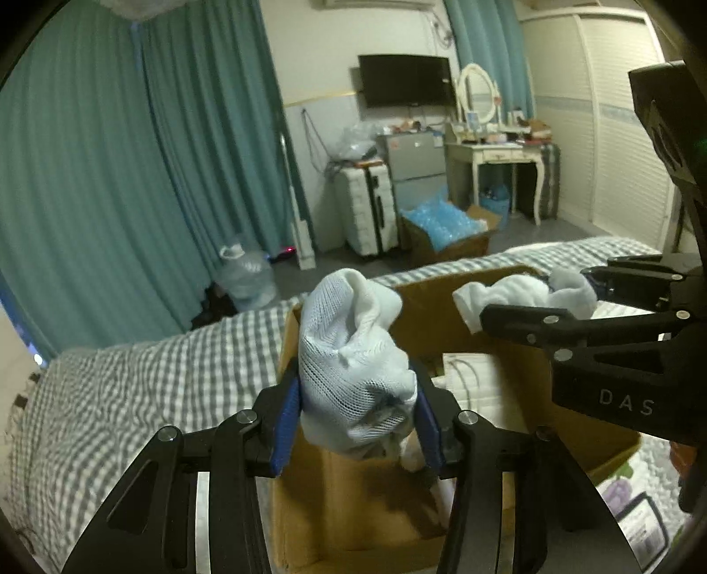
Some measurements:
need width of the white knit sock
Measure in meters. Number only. 0.044
